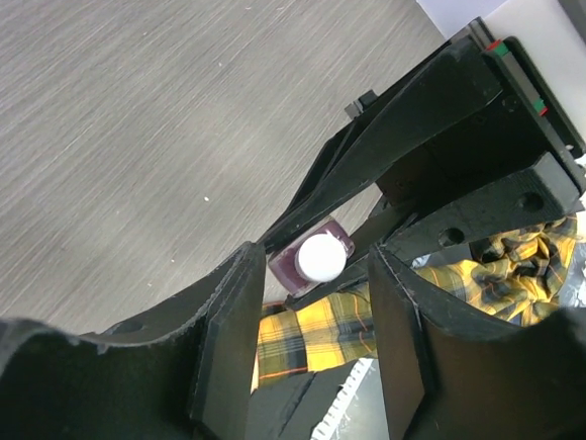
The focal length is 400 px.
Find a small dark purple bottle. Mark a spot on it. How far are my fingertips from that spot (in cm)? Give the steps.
Where the fingertips would meet: at (315, 248), depth ~ 14.9 cm
Small dark purple bottle: at (313, 260), depth ~ 12.9 cm
Ahead = object depth - fingertip depth = 12.9 - 14.9 = -2.0 cm
Right of the fingertips ~ 0.0 cm
Down from the fingertips ~ 0.2 cm
Straight-line distance = sqrt(ahead**2 + right**2 + down**2) = sqrt((-2.0)**2 + 0.0**2 + 0.2**2) = 2.0 cm
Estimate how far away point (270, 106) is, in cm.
52.9
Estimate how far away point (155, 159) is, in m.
0.449
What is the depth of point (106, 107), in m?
0.431
